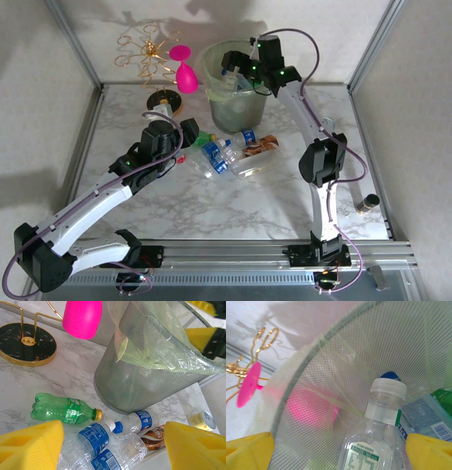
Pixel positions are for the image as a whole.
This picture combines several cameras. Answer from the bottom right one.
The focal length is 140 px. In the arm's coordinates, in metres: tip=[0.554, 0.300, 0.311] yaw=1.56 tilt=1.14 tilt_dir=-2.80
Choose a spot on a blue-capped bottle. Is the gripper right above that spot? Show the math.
Blue-capped bottle: pixel (423, 417)
Where the gripper would land: (373, 450)
Error right in the picture ≈ 0.044 m
Error up in the picture ≈ 0.037 m
Picture right, in the arm's axes = (cos(yaw), sin(yaw)) = (cos(1.56), sin(1.56)) = (0.011, 1.000)
Picture up, in the arm's axes = (-sin(yaw), cos(yaw)) = (-1.000, 0.011)
Move = error right × picture right + error up × picture up = 0.044 × (0.011, 1.000) + 0.037 × (-1.000, 0.011) = (-0.037, 0.044) m
Target = tip + move = (0.554, 0.300) + (-0.037, 0.044) = (0.517, 0.344) m
Length of the move = √((-0.037)² + 0.044²) = 0.057 m
Lined up (within 0.02 m)? 0.057 ≥ 0.02, so no
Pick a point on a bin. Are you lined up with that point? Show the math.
Bin: pixel (343, 372)
Where the gripper would land: (373, 450)
Error right in the picture ≈ -0.034 m
Error up in the picture ≈ 0.111 m
Picture right, in the arm's axes = (cos(yaw), sin(yaw)) = (cos(1.56), sin(1.56)) = (0.011, 1.000)
Picture up, in the arm's axes = (-sin(yaw), cos(yaw)) = (-1.000, 0.011)
Move = error right × picture right + error up × picture up = -0.034 × (0.011, 1.000) + 0.111 × (-1.000, 0.011) = (-0.111, -0.033) m
Target = tip + move = (0.554, 0.300) + (-0.111, -0.033) = (0.443, 0.267) m
Length of the move = √((-0.111)² + (-0.033)²) = 0.116 m
Lined up (within 0.02 m)? 0.116 ≥ 0.02, so no
